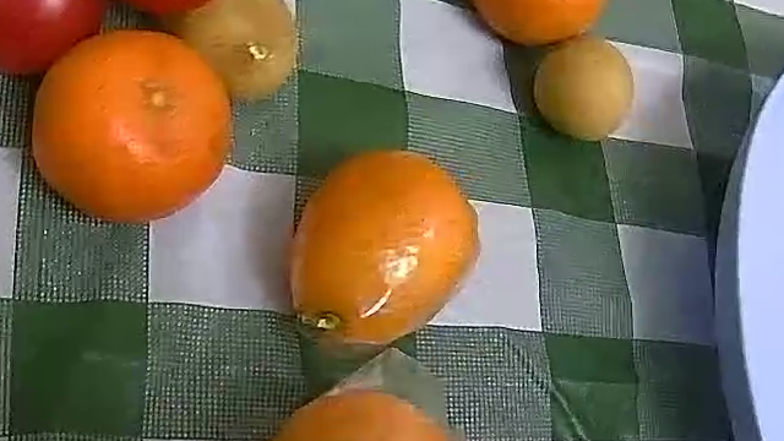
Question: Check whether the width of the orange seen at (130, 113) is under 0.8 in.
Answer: No.

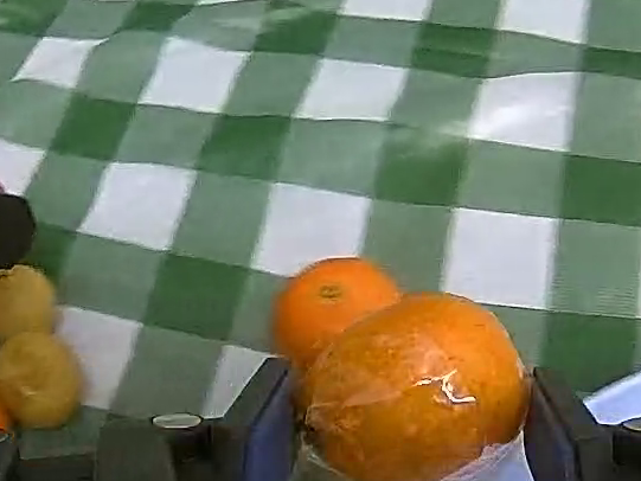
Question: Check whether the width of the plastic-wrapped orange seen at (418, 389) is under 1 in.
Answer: No.

